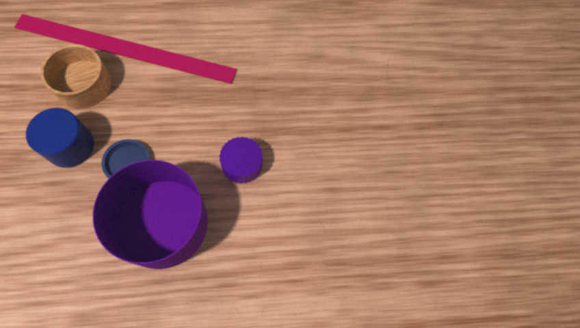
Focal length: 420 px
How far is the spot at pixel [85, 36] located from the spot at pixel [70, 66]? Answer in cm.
5.0
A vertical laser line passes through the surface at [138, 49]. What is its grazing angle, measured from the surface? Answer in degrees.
90
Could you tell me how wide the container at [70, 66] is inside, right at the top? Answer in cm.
6.3
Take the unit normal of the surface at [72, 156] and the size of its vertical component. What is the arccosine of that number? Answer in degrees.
90
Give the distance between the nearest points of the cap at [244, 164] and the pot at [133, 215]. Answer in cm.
3.8
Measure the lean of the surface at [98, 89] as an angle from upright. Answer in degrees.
1
